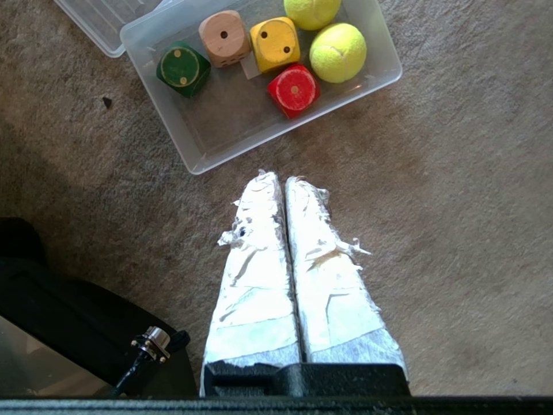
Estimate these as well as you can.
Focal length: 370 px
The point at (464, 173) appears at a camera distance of 21.0 inches.
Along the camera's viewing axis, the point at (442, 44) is 19.3 inches out.
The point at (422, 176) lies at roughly 20.7 inches from the camera.
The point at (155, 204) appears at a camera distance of 20.0 inches.
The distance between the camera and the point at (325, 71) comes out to 17.1 inches.
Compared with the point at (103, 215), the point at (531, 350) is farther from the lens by 4.0 inches.
